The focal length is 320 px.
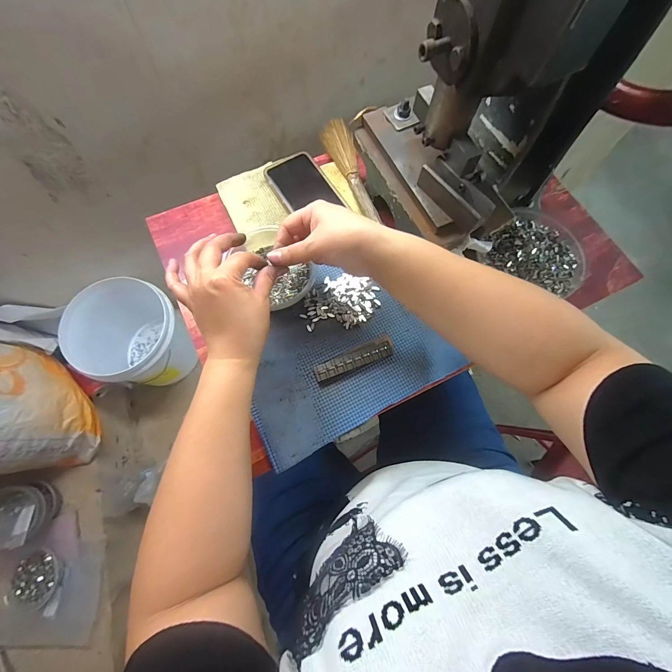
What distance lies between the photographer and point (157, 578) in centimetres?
24.1

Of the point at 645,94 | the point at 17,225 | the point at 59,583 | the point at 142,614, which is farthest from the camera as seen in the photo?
the point at 59,583

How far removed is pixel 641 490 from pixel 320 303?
34.0 cm

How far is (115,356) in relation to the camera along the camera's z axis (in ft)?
3.31

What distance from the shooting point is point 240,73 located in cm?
52.6

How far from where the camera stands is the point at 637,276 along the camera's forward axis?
466 millimetres

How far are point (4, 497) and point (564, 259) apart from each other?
1.23m

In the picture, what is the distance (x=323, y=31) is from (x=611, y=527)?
683 millimetres

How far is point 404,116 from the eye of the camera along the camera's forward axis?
0.43m

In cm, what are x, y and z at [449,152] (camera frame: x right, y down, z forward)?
(13.0, -21.0, 37.7)

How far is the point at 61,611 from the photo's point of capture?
2.428 ft

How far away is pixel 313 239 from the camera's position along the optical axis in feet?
1.02

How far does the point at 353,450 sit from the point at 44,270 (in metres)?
1.00

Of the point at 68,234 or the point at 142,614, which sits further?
the point at 68,234

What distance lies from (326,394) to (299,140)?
1.740ft

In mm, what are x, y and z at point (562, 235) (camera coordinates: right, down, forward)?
(311, -137, 449)

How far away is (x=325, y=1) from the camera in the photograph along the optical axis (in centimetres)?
47.3

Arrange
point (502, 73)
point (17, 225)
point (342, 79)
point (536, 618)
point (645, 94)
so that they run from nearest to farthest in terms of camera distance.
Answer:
point (536, 618) < point (502, 73) < point (645, 94) < point (342, 79) < point (17, 225)

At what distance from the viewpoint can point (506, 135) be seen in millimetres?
398

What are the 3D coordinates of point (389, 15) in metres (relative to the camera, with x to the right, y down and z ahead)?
(0.083, -0.490, 0.510)

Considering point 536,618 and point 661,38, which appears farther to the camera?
point 661,38

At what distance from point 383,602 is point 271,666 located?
94 mm

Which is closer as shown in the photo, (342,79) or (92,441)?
(342,79)
